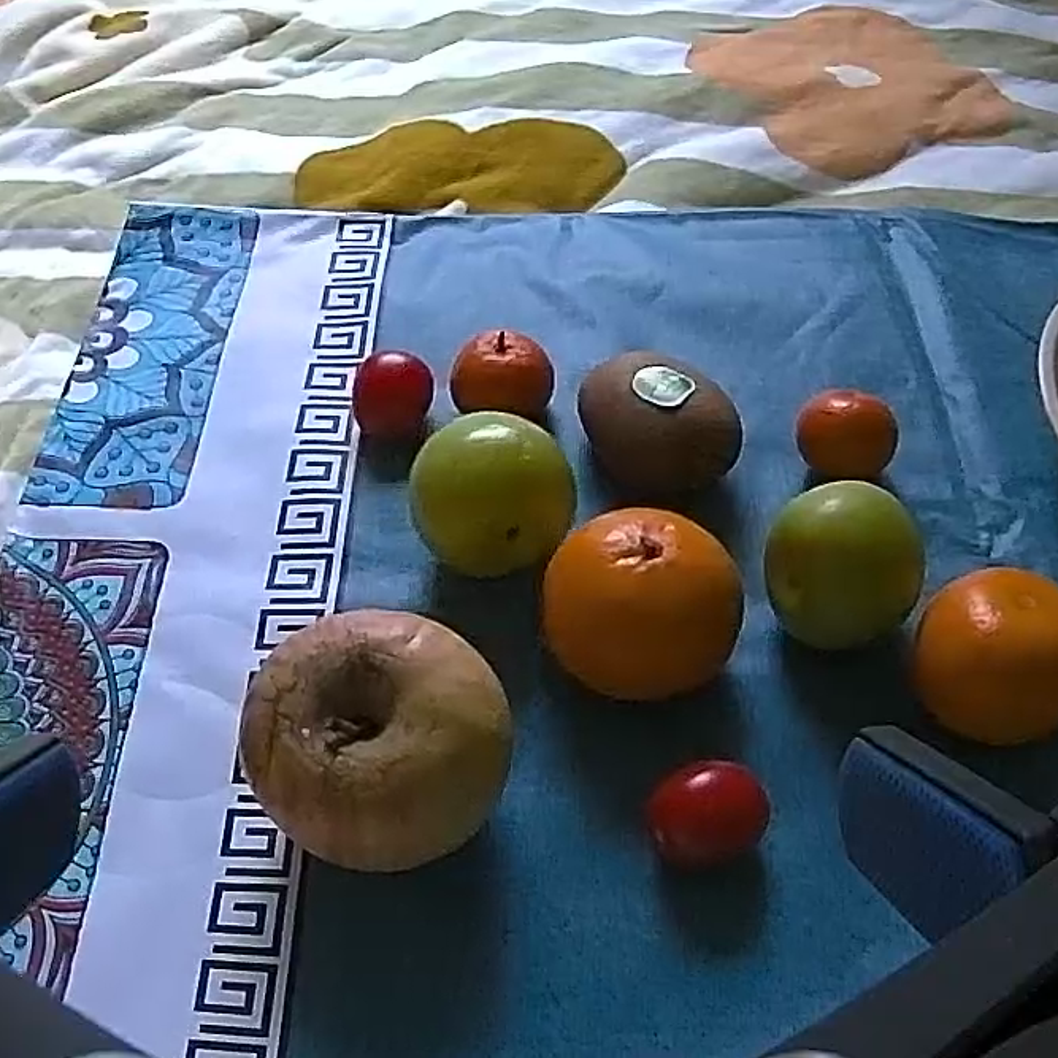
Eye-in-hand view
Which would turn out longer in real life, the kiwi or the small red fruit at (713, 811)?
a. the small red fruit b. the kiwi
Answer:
b.
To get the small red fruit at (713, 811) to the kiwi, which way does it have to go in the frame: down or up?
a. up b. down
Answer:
a.
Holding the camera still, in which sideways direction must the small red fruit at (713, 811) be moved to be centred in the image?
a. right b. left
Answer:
b.
